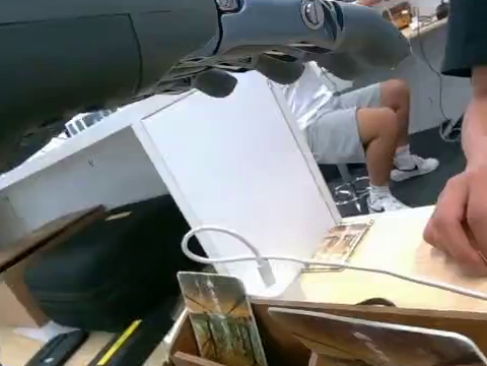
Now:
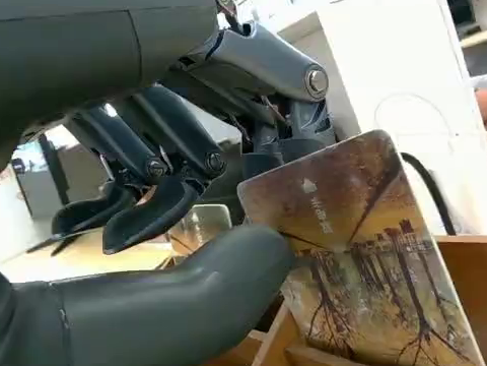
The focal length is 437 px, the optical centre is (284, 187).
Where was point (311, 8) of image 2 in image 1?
[115, 121]
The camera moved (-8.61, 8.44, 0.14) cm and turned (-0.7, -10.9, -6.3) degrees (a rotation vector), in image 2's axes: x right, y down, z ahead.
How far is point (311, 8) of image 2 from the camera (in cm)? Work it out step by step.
Same point in image 1: (115, 121)
Lens distortion: small
With the camera's turn undone = (115, 121) rotated by (0.7, 10.9, 6.3) degrees = (213, 106)
Disparity in x = 213 - 311 = -98 px
Pixels from centre = 213 - 284 = -71 px
Depth = (focal length * move right - pixels from centre * move ahead) / disparity = (437 * (-8.61) - (-71) * 0.14) / (-98) = (-3762.57 - (-9.94)) / (-98) = -3752.63 / (-98) = 38.3 cm
